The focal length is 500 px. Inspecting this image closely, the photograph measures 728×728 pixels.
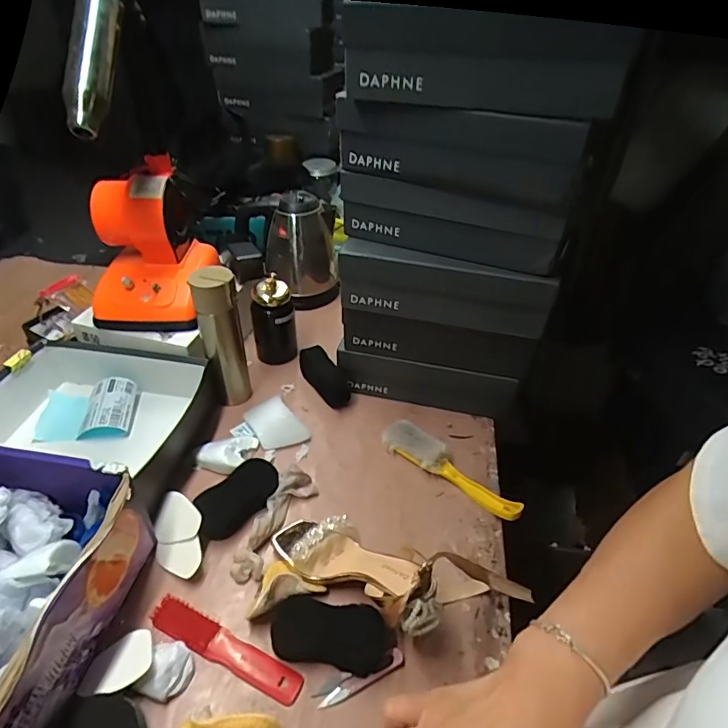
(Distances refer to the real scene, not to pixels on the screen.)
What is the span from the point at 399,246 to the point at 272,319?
0.28 m

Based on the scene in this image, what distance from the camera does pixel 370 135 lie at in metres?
0.58

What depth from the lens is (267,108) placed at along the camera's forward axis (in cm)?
117.6

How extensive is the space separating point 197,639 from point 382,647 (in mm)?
212

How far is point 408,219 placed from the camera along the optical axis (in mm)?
663

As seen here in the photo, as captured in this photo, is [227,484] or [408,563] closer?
[408,563]

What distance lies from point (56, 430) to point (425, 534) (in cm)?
58.9

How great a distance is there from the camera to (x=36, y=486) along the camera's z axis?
59.6 cm

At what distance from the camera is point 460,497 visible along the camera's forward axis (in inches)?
28.16

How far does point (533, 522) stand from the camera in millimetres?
1328

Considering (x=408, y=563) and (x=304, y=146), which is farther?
(x=304, y=146)

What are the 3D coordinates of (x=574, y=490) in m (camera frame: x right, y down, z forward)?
(0.542, 0.327, 1.284)

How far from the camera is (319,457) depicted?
76.3cm

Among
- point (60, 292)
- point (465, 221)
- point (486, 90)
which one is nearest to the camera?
point (486, 90)

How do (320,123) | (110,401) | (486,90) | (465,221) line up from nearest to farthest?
1. (486,90)
2. (465,221)
3. (110,401)
4. (320,123)

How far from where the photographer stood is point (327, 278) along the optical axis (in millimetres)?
1086

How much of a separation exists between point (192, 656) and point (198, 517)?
0.517 feet

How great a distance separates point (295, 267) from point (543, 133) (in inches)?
23.91

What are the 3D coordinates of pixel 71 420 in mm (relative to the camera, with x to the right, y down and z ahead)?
(-464, 90, 790)

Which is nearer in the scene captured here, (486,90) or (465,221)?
(486,90)

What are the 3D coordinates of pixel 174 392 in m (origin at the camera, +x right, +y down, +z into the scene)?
(-0.322, 0.048, 0.844)

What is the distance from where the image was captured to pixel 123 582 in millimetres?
576

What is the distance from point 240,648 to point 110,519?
7.96 inches
